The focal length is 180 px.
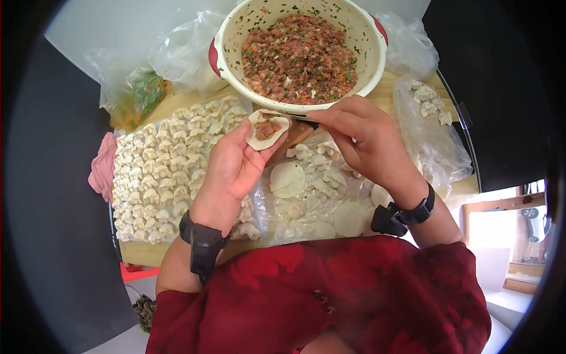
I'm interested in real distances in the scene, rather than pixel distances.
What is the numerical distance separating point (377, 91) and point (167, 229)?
567 millimetres

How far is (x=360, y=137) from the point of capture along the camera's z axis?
0.170m

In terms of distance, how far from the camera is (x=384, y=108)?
35.3cm

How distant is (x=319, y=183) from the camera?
320 millimetres

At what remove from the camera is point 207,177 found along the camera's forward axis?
0.217m

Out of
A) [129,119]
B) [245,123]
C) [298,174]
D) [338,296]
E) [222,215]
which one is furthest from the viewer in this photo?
[129,119]

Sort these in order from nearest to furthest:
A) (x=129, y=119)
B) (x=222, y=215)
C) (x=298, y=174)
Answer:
(x=222, y=215) < (x=298, y=174) < (x=129, y=119)

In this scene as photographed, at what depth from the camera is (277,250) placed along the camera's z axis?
0.244 metres

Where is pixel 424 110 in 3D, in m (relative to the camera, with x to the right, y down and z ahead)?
(0.362, -0.170, 0.334)

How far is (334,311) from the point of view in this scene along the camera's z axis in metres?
0.147

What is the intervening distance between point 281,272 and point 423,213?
0.685 feet

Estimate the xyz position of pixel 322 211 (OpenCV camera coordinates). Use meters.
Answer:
(0.076, 0.065, 0.334)

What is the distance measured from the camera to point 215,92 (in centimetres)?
39.4

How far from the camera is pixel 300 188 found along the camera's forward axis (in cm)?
34.3

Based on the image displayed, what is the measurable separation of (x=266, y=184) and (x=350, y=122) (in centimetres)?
20.5

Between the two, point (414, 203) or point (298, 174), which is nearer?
point (414, 203)

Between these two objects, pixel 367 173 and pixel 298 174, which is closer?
pixel 367 173

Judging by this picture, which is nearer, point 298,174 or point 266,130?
point 266,130

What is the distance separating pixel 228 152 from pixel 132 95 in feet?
1.398

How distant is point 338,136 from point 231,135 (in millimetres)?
137

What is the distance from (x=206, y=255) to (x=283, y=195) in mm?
194

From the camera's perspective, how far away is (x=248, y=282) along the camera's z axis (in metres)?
0.195

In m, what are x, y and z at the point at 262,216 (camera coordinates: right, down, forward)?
(-0.035, 0.070, 0.320)
